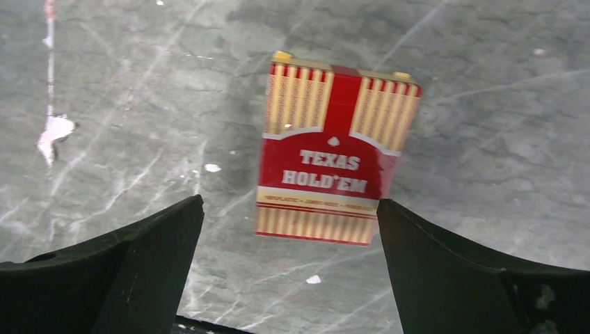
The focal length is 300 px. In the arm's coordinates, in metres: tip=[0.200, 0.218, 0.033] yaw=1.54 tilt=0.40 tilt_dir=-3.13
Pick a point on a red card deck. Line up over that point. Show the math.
Red card deck: at (341, 109)
Spot straight below the gripper: (289, 199)
Error right in the picture ≈ 0.024 m
Error up in the picture ≈ 0.047 m
Picture right, in the arm's axes = (cos(yaw), sin(yaw)) = (cos(1.54), sin(1.54)) = (0.031, 1.000)
Picture up, in the arm's axes = (-sin(yaw), cos(yaw)) = (-1.000, 0.031)
Move = error right * picture right + error up * picture up = 0.024 * (0.031, 1.000) + 0.047 * (-1.000, 0.031) = (-0.046, 0.025) m
Goal = tip + move = (0.200, 0.218) + (-0.046, 0.025) = (0.154, 0.243) m
Distance to move = sqrt((-0.046)^2 + 0.025^2) = 0.052 m
Lined up before the move (within 0.02 m)? 0.052 >= 0.02, so no
